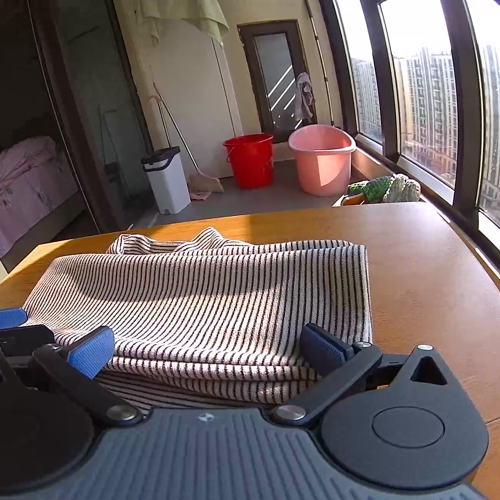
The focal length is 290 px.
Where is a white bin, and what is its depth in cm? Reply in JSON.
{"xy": [167, 179], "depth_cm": 165.4}
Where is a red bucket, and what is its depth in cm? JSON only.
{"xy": [251, 160], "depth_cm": 174.3}
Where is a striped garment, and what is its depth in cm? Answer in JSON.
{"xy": [203, 292], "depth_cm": 16.9}
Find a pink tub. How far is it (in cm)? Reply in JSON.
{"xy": [322, 164], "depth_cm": 142.6}
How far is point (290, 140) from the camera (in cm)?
162.8
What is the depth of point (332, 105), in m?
1.707
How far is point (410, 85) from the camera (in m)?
0.870
